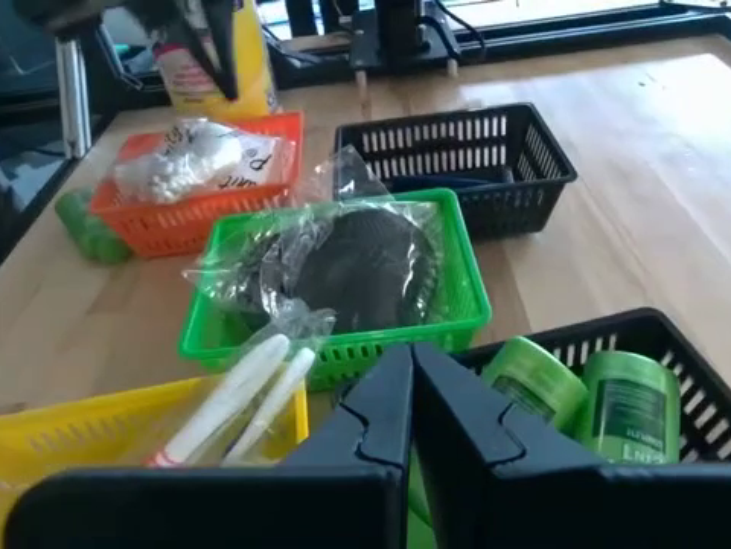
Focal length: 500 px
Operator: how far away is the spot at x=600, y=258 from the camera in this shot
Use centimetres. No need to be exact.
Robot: around 33 centimetres
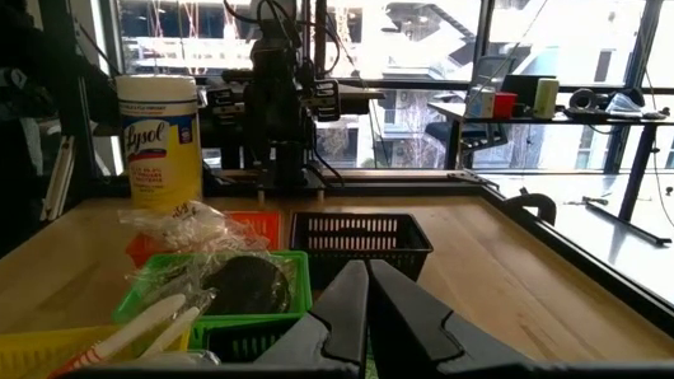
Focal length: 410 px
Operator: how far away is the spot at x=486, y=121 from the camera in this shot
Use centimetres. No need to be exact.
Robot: around 237 centimetres
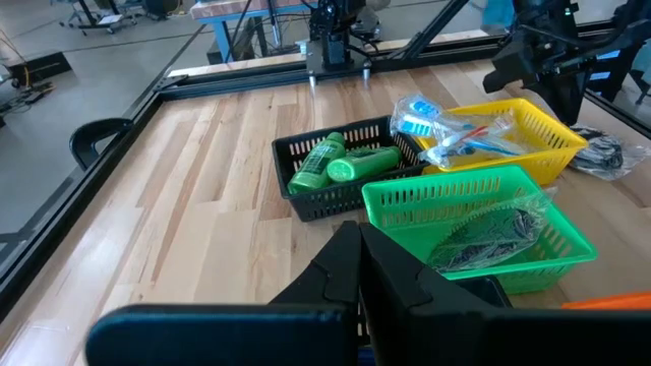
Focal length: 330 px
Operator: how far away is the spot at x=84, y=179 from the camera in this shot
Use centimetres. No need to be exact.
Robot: around 46 centimetres
